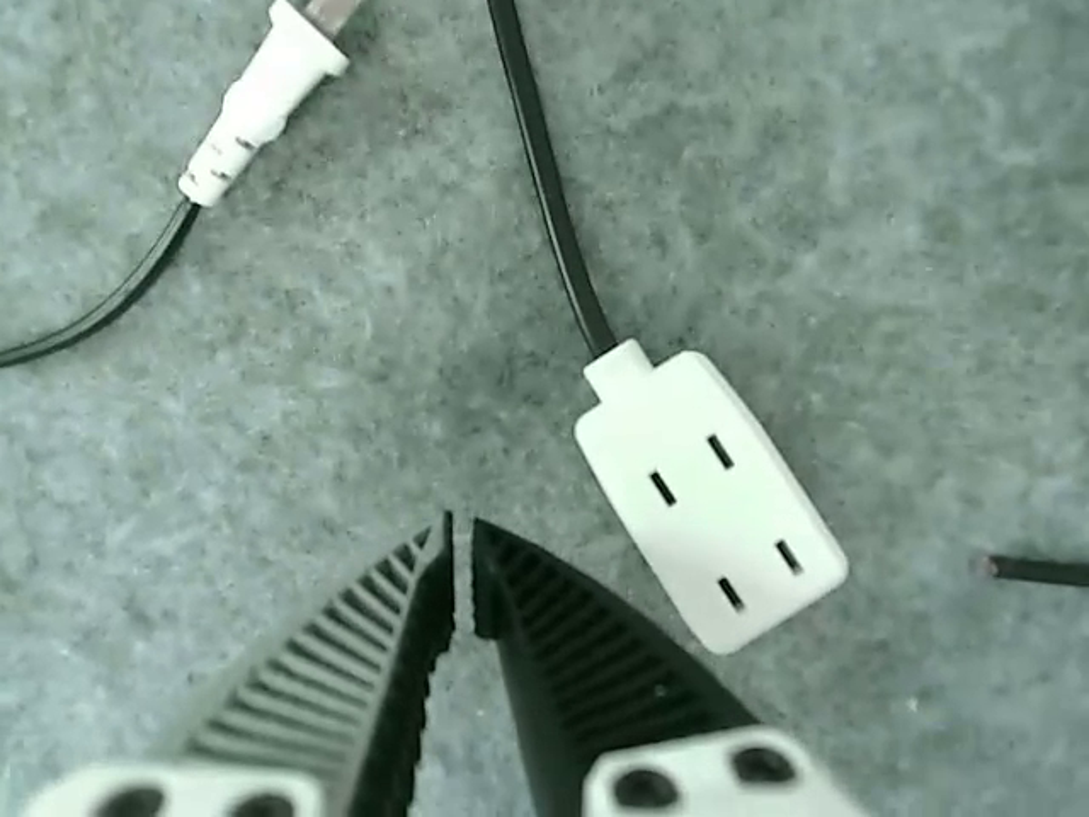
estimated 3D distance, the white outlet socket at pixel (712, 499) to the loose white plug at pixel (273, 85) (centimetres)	9.0
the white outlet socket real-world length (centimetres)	5.1
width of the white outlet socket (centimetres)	2.6
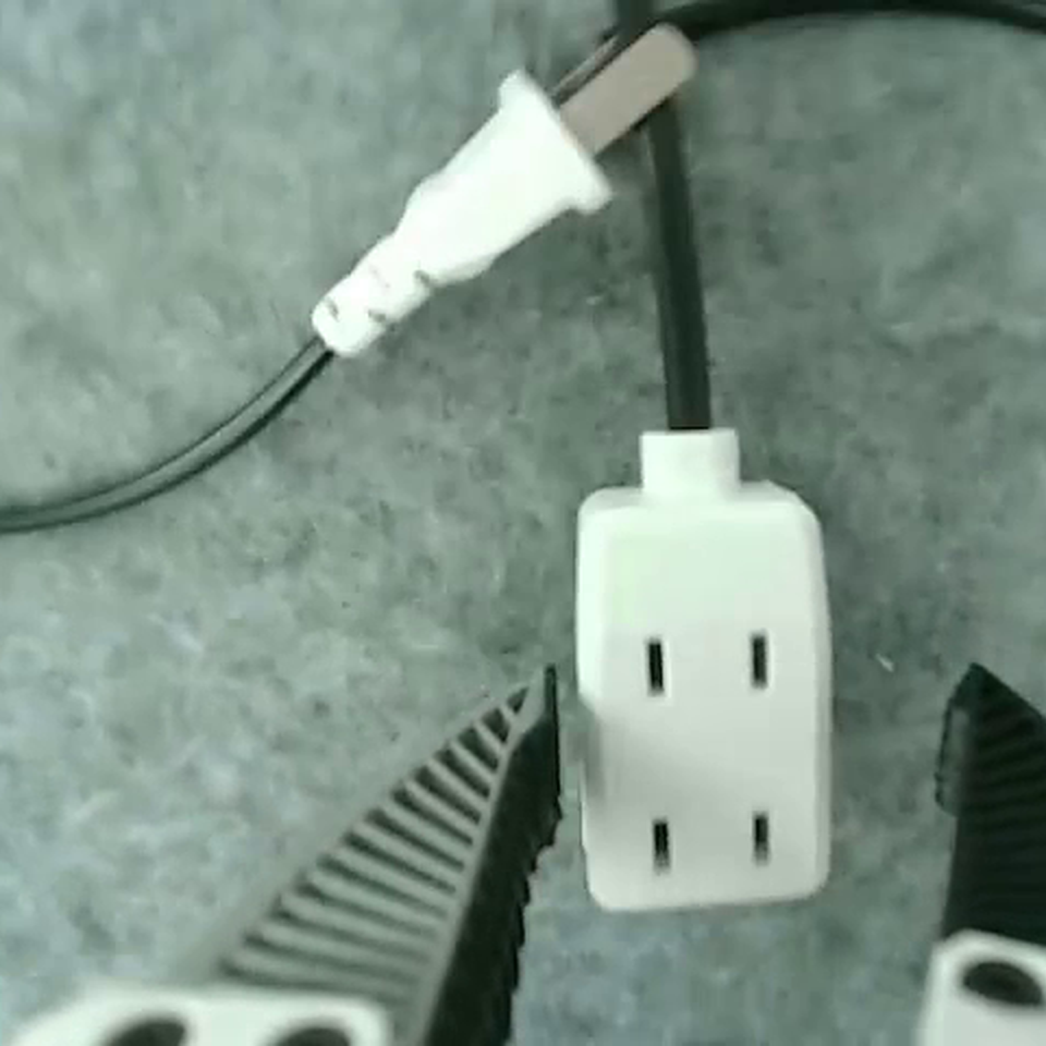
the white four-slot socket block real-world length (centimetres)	6.0
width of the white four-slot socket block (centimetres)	3.1
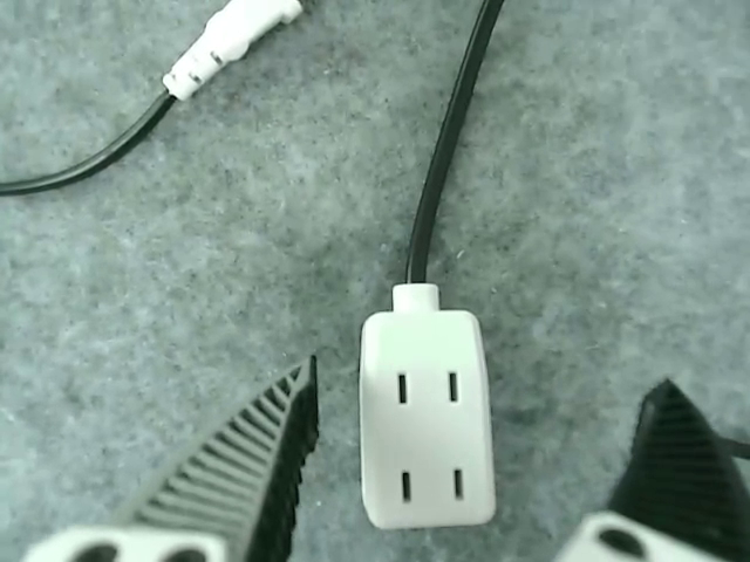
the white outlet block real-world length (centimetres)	5.0
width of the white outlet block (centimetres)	2.7
